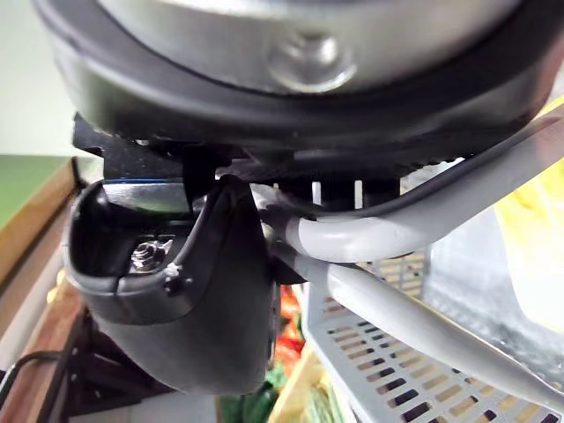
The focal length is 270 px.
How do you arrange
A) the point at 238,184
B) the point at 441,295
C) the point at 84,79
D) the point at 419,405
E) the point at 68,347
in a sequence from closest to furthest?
1. the point at 84,79
2. the point at 238,184
3. the point at 419,405
4. the point at 441,295
5. the point at 68,347

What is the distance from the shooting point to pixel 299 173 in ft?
0.229

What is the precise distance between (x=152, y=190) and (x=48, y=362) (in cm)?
63.9

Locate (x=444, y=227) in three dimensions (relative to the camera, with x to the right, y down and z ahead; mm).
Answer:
(38, 3, 63)

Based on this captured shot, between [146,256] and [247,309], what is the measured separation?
0.097ft

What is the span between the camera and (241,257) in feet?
0.222

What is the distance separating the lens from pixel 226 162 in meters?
0.069

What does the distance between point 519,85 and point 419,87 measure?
0.018 meters

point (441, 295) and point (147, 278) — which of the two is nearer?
point (147, 278)

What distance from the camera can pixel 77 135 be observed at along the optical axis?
0.062 m

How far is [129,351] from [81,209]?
0.036m

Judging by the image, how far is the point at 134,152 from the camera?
0.194 feet

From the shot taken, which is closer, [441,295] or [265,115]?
[265,115]

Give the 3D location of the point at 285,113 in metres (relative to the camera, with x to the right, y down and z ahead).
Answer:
(0.000, -0.018, 0.047)

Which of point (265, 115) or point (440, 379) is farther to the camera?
point (440, 379)

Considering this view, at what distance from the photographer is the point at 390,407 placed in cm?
21.4

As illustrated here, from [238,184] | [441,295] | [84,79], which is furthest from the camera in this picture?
[441,295]

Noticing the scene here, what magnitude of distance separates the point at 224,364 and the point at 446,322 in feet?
0.200

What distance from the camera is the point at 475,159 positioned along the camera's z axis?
6.4 centimetres

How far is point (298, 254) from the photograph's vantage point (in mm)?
79

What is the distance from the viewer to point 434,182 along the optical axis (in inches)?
2.61

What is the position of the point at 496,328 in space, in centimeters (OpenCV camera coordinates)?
(20.2, 10.9, 25.4)
